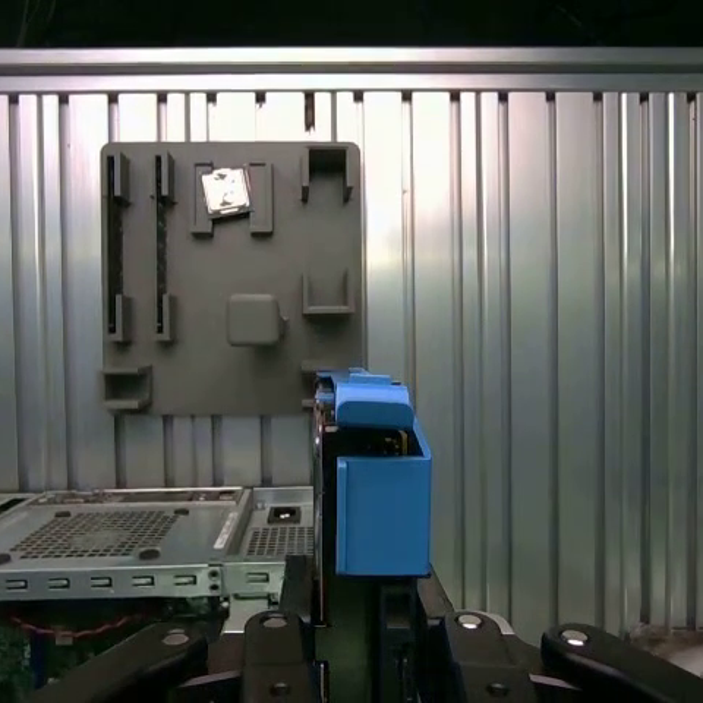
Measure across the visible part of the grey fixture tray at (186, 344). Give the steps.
Real span ≈ 21.4 cm
Edges: (232, 142), (232, 413)
Span in the image = 413 − 142 = 271 px
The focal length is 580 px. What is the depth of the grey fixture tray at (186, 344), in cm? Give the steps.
Depth = focal length × real span ÷ span in the image = 580 × 21.4 ÷ 271 = 45.8 cm
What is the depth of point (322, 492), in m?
0.126
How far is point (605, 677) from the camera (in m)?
0.097
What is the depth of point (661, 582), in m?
0.483
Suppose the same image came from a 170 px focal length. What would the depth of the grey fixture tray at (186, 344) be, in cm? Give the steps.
Depth = focal length × real span ÷ span in the image = 170 × 21.4 ÷ 271 = 13.4 cm
